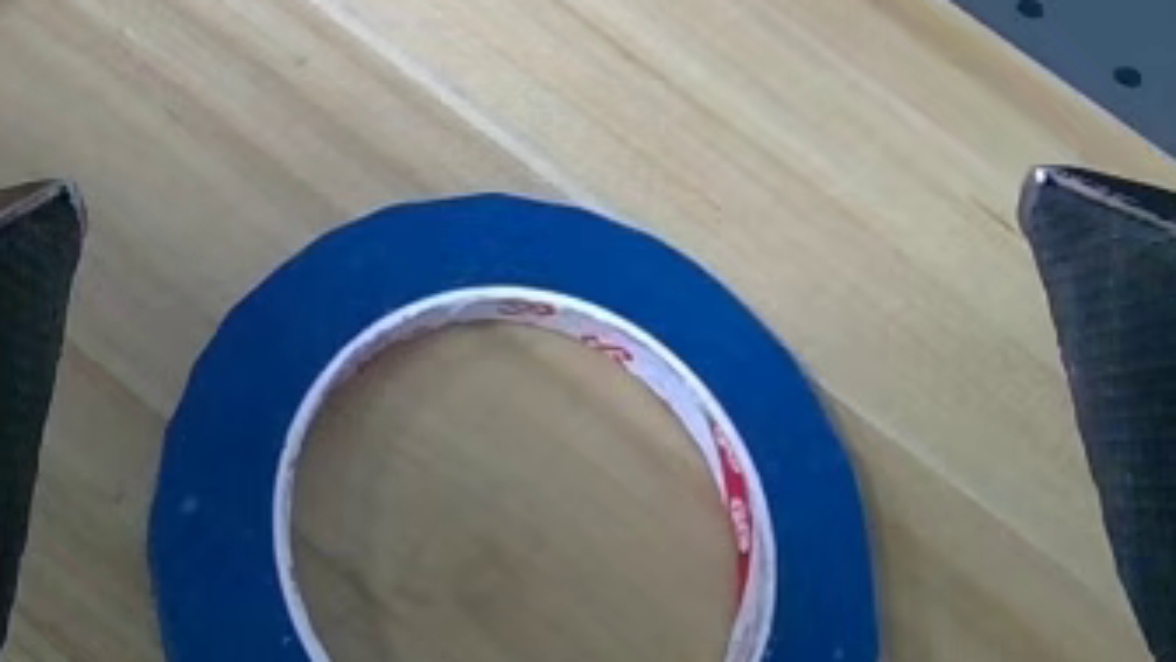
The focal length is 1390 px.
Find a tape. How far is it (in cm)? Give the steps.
Pixel: (512, 607)
Edge pixels: (158, 605), (865, 534)
Apparent span = sqrt((865 - 158)**2 + (605 - 534)**2) = 711 px
True span ~ 11.3 cm
Distance = focal length * true span / apparent span = 1390 * 11.3 / 711 = 22.1 cm
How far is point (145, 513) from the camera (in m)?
0.214
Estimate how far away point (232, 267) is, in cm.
23.5
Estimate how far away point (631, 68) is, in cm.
27.0
